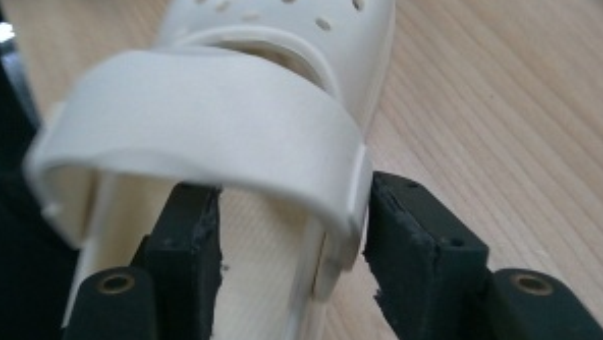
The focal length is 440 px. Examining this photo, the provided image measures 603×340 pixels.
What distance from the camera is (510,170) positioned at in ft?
0.698

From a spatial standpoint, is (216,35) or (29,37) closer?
(216,35)

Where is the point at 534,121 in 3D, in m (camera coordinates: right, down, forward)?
(0.110, -0.023, 0.222)

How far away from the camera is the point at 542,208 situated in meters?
0.205

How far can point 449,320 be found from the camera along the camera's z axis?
0.248 ft

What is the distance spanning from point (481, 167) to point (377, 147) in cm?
4.8

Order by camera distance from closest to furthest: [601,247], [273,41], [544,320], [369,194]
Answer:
[544,320] → [369,194] → [273,41] → [601,247]

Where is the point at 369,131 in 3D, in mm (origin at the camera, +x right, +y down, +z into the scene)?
(33, -19, 223)

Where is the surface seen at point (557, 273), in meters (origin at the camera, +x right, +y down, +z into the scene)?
(0.106, 0.044, 0.194)

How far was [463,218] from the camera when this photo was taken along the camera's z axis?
20.4cm

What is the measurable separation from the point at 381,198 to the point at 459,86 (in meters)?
0.157

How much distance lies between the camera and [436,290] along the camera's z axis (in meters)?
0.074

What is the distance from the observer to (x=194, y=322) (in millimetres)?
71

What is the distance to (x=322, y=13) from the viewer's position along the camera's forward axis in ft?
0.538

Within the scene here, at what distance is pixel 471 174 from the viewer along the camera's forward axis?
0.697 feet

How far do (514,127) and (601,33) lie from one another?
2.83 inches

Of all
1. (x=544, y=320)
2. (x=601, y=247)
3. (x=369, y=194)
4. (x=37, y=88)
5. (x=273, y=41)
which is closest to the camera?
(x=544, y=320)

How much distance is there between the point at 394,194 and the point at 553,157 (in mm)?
155

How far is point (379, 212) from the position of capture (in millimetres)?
94

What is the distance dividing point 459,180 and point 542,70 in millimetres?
75

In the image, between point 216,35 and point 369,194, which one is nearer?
point 369,194

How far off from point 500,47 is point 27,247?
28.7 centimetres

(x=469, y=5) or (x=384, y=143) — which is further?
(x=469, y=5)
